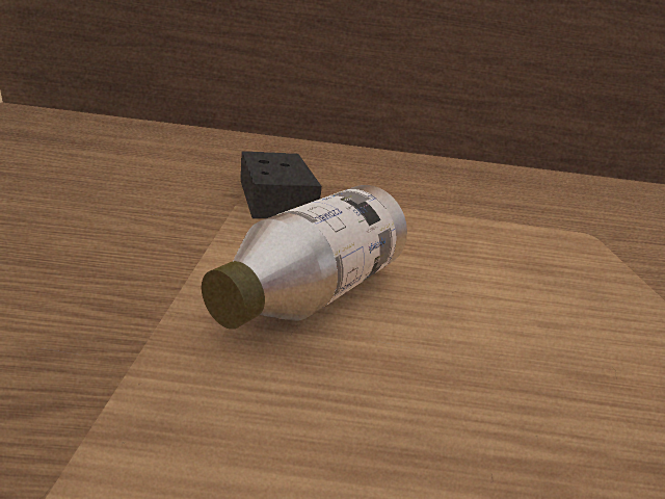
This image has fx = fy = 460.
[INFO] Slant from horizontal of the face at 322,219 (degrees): 17
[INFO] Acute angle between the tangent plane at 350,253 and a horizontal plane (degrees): 65
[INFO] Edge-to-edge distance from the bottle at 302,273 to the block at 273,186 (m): 0.054
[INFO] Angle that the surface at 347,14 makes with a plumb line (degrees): 0
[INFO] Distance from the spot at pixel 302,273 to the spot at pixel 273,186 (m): 0.155
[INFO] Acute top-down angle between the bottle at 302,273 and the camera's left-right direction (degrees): 54
